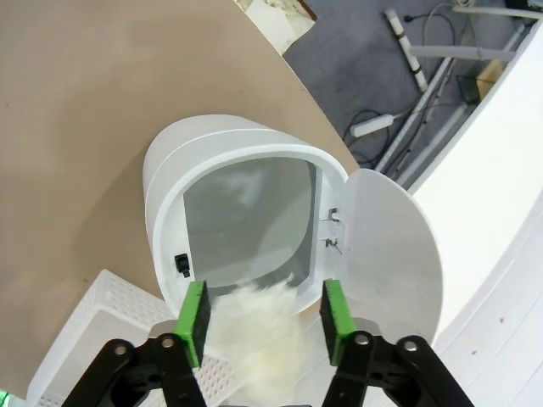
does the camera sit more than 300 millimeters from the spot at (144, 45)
No.
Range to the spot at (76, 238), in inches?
Approximately 10.3 inches.
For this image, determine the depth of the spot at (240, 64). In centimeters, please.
Estimated at 26.3 centimeters.
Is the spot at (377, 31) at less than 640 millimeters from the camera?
No.
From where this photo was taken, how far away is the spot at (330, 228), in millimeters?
209 millimeters or so.
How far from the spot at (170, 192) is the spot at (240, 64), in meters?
The distance is about 0.174 meters.
